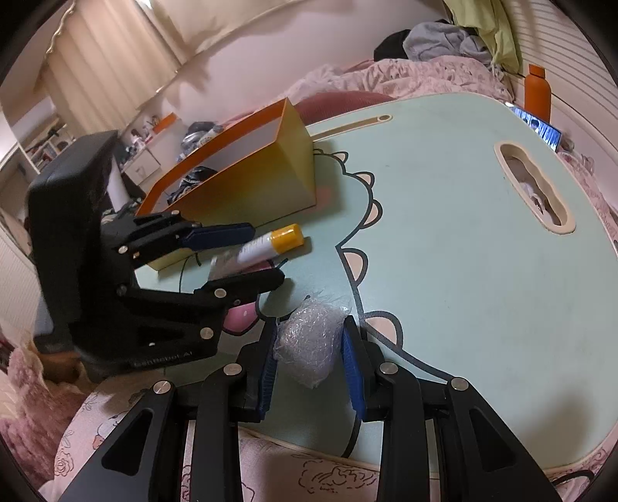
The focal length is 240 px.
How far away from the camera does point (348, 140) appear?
0.241 m

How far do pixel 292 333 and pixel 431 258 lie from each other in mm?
91

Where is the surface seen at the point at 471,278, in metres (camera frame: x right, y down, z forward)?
(0.090, 0.010, 0.110)

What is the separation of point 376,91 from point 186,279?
0.830 meters

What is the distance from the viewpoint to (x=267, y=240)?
0.174 m

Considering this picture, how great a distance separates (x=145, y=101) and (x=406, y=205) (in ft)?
6.255

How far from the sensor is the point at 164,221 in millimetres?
157

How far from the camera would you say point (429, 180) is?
0.530 feet

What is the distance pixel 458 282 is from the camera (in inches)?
4.47

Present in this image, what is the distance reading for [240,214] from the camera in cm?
20.3

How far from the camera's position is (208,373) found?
0.153 metres

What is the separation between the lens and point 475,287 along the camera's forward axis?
10.7 cm

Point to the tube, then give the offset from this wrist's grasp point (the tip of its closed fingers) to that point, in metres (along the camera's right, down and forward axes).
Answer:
[270, 243], offset (-0.030, -0.050, 0.044)

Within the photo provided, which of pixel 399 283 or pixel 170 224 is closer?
pixel 399 283

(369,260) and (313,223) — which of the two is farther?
(313,223)

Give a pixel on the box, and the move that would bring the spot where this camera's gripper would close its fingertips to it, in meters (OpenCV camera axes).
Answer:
(247, 193), offset (-0.052, -0.092, 0.054)

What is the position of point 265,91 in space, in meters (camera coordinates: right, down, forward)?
(-0.273, -1.045, 1.168)

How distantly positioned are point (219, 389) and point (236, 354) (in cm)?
9.3
